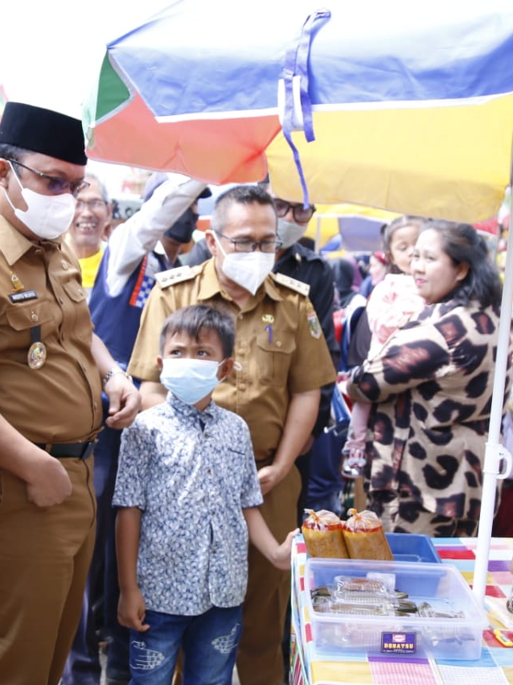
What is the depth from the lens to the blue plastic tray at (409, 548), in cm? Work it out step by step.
Opposite edges: (385, 535), (440, 561)
Actual size parallel to the image plane: about 20.0 cm
Size in the image = sqrt((440 - 385)^2 + (561 - 535)^2) = 61 px
Focal length: about 820 px
Distance = focal length * actual size / size in the image = 820 * 20.0 / 61 = 268.9 cm
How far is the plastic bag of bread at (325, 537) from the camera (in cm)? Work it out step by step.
Opposite edges: (324, 510), (324, 558)
Actual size parallel to the image plane: about 14.5 cm
Size in the image = 558 - 510 = 48 px
Distance = focal length * actual size / size in the image = 820 * 14.5 / 48 = 247.7 cm
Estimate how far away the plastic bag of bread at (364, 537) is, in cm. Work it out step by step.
Opposite edges: (368, 510), (368, 559)
Actual size parallel to the image plane: about 14.8 cm
Size in the image = 559 - 510 = 49 px
Distance = focal length * actual size / size in the image = 820 * 14.8 / 49 = 247.7 cm
